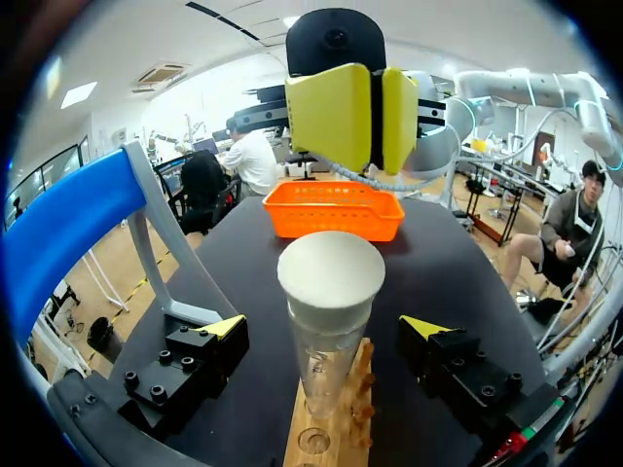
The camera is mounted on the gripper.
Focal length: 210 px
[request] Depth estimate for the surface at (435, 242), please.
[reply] 429 millimeters
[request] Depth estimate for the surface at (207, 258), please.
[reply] 405 millimeters
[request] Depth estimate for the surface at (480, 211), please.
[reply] 2374 millimeters
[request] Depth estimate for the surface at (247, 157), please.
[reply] 1506 millimeters
